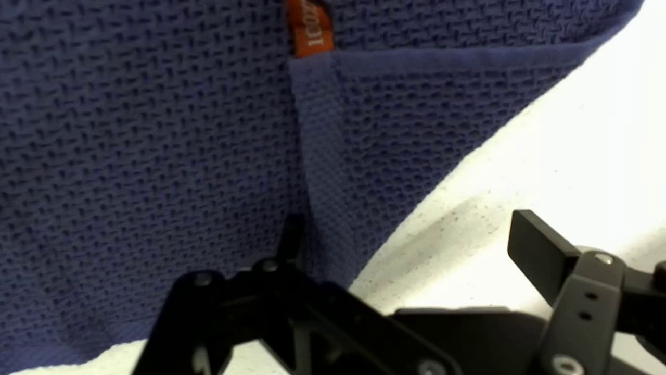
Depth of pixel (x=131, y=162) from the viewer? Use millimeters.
127 millimeters
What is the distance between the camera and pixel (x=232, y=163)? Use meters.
0.14 meters
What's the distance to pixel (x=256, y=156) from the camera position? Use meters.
0.14 meters
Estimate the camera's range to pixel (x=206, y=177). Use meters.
0.14 meters
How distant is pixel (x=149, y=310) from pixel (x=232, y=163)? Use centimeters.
8 centimeters
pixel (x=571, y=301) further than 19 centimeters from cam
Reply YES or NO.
NO
